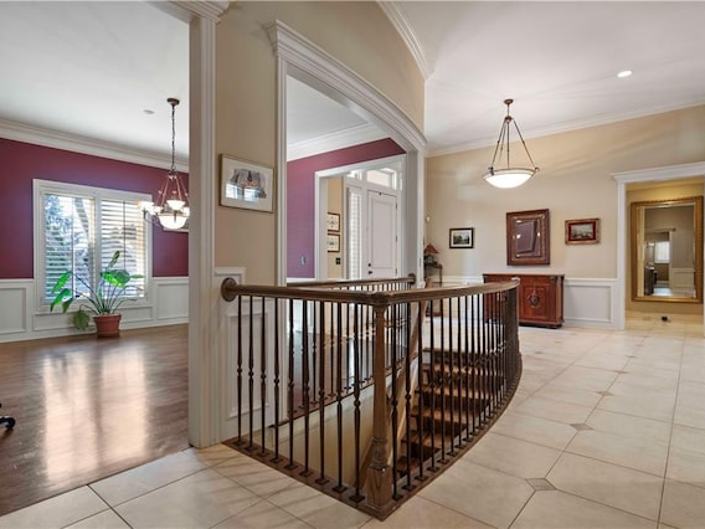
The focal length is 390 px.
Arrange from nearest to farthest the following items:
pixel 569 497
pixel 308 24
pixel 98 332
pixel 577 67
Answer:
pixel 569 497 < pixel 308 24 < pixel 577 67 < pixel 98 332

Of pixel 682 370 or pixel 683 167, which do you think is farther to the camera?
pixel 683 167

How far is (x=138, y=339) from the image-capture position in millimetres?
5789

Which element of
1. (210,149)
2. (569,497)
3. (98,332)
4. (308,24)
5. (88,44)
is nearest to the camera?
(569,497)

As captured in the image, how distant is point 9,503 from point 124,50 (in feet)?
11.9

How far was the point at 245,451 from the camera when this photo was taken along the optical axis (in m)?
2.24

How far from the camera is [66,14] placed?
10.3ft

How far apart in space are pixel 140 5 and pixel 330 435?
360 cm

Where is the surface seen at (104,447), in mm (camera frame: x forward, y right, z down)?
(2286, -1413, 1047)

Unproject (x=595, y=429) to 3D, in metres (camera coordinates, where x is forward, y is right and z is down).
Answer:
(2.45, 1.56, 1.05)

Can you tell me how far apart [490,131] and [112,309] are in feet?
23.0

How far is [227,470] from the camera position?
2.03 m

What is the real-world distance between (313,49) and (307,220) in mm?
3794

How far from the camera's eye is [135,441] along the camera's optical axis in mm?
2367

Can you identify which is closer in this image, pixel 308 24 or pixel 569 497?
pixel 569 497

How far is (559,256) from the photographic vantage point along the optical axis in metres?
6.42

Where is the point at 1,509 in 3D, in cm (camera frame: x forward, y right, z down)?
(170, -148, 104)

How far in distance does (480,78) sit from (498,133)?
208cm

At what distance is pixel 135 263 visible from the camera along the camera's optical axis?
6883mm

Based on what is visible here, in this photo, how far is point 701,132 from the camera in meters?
5.33

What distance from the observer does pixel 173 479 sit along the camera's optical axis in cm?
193

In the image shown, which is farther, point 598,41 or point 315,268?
point 315,268

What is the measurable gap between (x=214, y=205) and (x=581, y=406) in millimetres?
2917
